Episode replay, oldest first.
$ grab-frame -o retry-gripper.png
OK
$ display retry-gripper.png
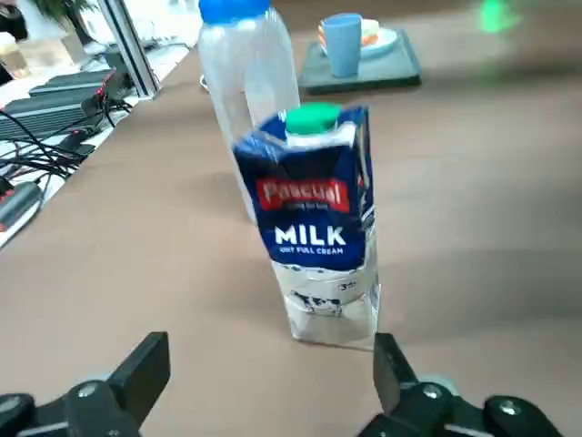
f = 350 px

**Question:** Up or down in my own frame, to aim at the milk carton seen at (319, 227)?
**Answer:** Head up to aim at the milk carton seen at (319, 227).

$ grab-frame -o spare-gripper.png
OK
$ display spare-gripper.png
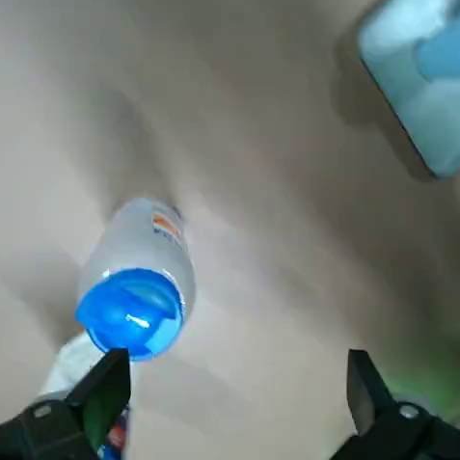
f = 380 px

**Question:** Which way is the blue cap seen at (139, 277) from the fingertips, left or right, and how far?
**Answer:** That's 7.2 cm left.

